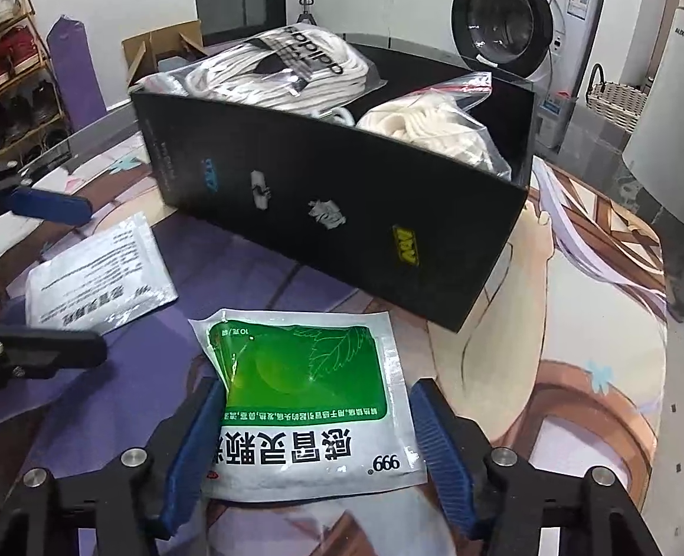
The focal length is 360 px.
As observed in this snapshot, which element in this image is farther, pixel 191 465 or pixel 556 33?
pixel 556 33

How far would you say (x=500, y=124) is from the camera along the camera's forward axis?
0.578 ft

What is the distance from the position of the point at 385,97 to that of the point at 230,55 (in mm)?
97

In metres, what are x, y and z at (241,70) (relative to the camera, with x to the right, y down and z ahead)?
(-0.047, -0.101, 0.150)

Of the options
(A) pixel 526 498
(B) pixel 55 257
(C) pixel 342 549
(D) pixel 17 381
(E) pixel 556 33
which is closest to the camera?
(A) pixel 526 498

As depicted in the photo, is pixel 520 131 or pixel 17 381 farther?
pixel 520 131

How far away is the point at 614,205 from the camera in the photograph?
0.748 ft

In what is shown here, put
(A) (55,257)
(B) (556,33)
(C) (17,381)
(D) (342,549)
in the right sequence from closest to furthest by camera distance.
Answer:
(D) (342,549) → (C) (17,381) → (A) (55,257) → (B) (556,33)

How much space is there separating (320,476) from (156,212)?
168mm

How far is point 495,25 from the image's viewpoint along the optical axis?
1076 millimetres

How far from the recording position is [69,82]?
0.799 meters

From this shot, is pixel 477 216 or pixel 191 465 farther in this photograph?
pixel 477 216

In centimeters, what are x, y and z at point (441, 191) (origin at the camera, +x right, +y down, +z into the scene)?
(3.0, -2.6, 10.3)

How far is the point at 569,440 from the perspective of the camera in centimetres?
11.4

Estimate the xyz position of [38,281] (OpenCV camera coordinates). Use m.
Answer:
(-0.163, -0.001, 0.144)

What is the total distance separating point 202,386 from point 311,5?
8.192 feet

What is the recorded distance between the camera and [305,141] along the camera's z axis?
0.115 meters

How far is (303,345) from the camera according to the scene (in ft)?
0.412

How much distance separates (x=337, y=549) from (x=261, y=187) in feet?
0.445

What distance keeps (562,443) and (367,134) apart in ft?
0.442

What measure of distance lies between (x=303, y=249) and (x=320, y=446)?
3.28 inches

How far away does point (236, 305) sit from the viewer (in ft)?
0.491

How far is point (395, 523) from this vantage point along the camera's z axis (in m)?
0.097
